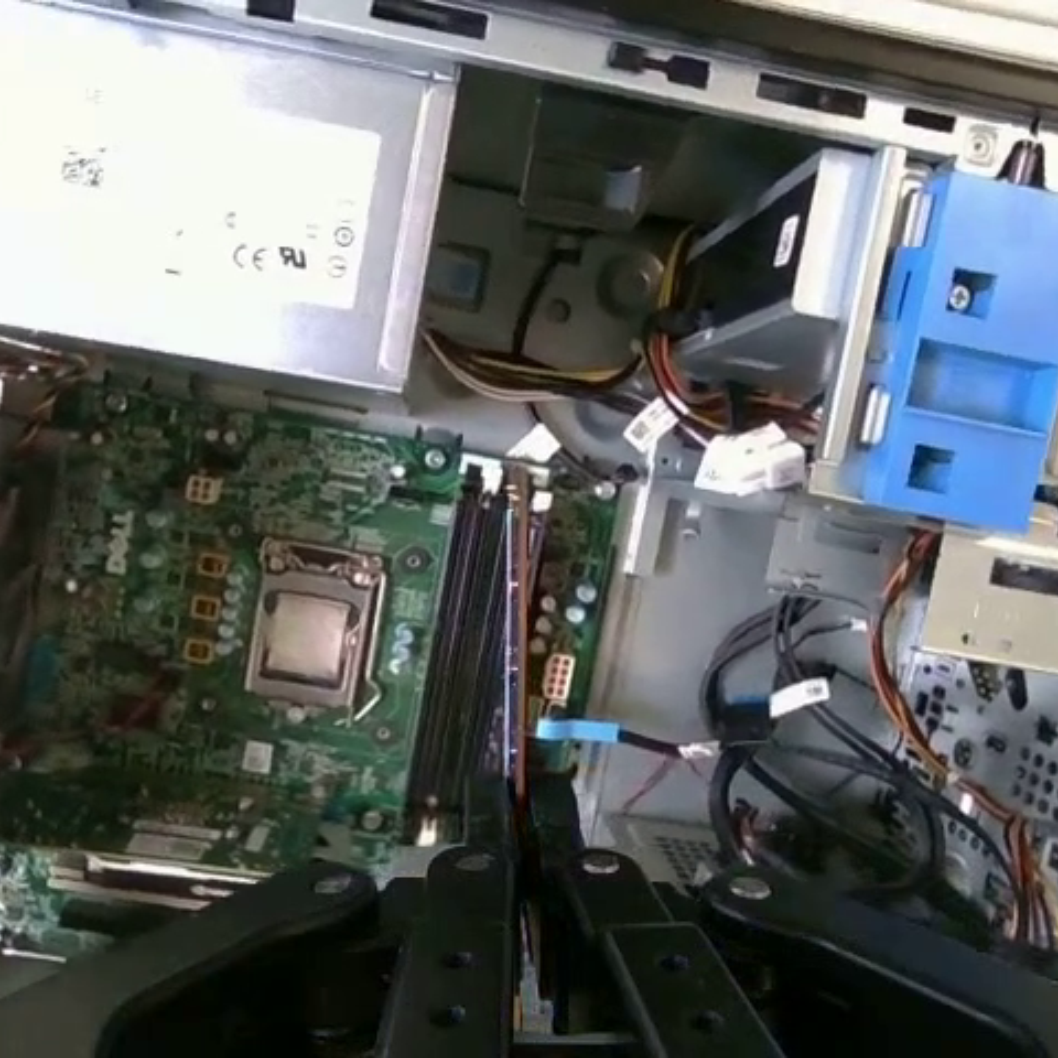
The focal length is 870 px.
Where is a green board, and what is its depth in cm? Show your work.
Position in the image: (239, 578)
Edges: (145, 856), (222, 409)
Span in pixels = √((222 − 145)² + (856 − 409)²) = 454 px
True span ≈ 17.4 cm
Depth = focal length × true span / span in pixels = 870 × 17.4 / 454 = 33.3 cm
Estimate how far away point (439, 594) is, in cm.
36.2
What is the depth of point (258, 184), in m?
0.211
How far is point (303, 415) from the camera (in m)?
0.362
